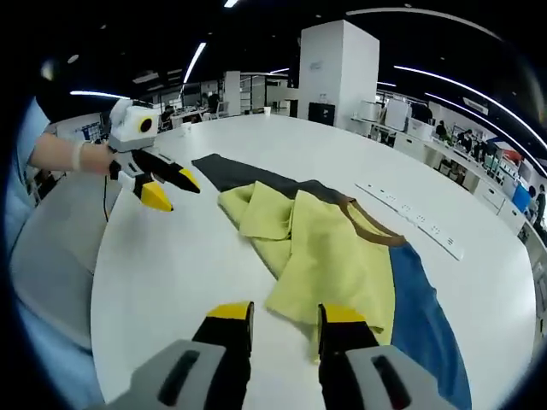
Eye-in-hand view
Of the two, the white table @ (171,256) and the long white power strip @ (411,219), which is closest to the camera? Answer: the white table
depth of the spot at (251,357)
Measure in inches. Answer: approximately 4.9 inches
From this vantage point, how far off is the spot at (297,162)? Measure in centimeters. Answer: approximately 47.6 centimeters
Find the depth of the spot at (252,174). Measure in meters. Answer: approximately 0.400 meters
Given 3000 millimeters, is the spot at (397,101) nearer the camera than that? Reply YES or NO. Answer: YES
